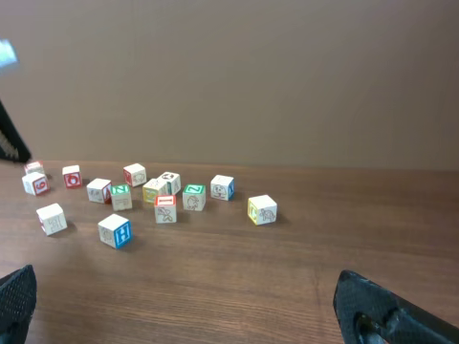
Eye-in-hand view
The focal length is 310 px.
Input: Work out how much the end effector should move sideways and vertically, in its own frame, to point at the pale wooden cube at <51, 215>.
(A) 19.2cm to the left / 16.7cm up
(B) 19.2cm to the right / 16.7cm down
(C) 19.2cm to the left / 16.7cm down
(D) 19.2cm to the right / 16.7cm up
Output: C
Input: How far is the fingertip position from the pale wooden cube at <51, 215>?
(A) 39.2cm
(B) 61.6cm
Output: A
